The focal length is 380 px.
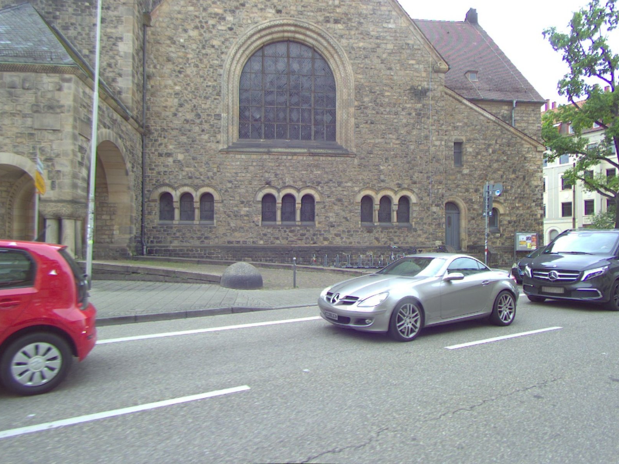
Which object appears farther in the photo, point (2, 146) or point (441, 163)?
point (441, 163)

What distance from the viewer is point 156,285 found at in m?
10.2

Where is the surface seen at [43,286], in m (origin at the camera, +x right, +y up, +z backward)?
(-2.61, -0.51, -3.65)

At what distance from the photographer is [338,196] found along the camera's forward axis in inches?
805

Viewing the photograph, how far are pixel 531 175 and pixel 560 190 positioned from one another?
126 ft

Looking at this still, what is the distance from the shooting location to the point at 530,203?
23.0 meters

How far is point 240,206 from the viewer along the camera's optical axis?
19739 mm

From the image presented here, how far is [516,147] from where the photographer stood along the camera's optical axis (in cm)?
2297

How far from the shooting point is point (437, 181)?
2117 centimetres

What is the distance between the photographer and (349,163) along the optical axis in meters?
20.6

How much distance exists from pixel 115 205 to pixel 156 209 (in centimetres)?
232

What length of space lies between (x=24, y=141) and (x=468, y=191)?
21.2m

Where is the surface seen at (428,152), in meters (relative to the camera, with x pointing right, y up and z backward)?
(6.50, 4.20, -21.22)

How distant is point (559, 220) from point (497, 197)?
3993cm

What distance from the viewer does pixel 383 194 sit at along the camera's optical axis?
21.2 meters

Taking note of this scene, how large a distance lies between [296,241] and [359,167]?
513 cm

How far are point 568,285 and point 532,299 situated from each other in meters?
0.91

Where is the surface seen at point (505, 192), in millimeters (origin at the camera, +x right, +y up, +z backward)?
(11533, 2218, -22833)

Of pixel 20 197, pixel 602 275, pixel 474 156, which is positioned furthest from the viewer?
pixel 474 156

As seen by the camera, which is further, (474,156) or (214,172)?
(474,156)

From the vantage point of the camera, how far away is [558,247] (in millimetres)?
9554

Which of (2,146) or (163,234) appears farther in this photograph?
(163,234)

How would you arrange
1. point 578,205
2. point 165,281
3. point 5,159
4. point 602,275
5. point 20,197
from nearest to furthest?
1. point 602,275
2. point 165,281
3. point 5,159
4. point 20,197
5. point 578,205
